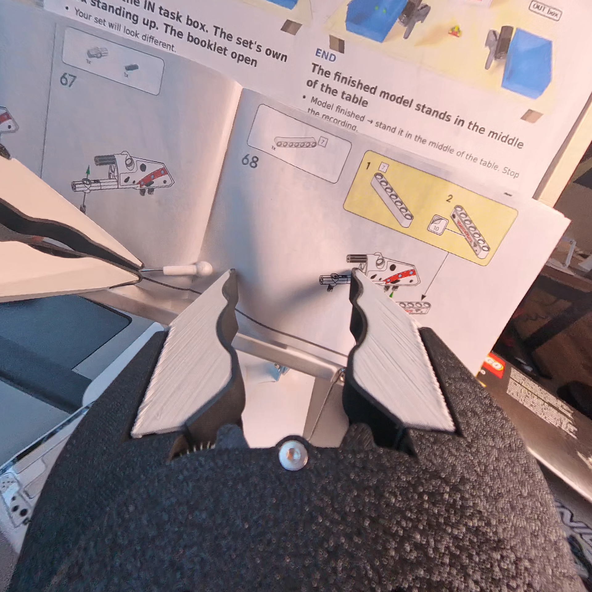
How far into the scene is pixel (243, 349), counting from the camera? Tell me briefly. 15.3 centimeters from the camera.
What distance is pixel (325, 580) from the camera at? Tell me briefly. 3.7 centimeters from the camera.
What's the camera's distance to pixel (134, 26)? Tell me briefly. Roughly 13.0 centimeters.
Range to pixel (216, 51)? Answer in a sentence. It's roughly 13.1 centimeters from the lens.
